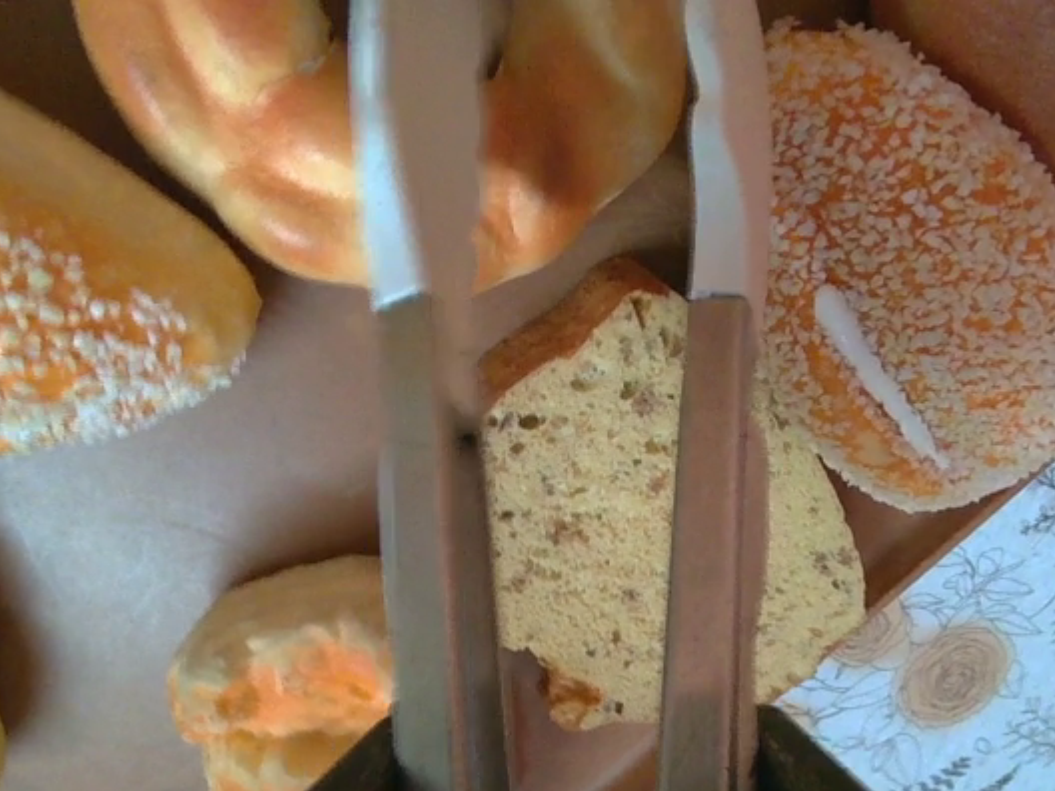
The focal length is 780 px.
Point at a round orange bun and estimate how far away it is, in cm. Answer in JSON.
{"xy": [934, 320], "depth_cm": 13.4}
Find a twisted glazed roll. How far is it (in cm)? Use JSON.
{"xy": [228, 88], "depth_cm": 12.5}
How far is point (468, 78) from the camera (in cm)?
11.6
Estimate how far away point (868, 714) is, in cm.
24.3
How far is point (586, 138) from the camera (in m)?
0.14
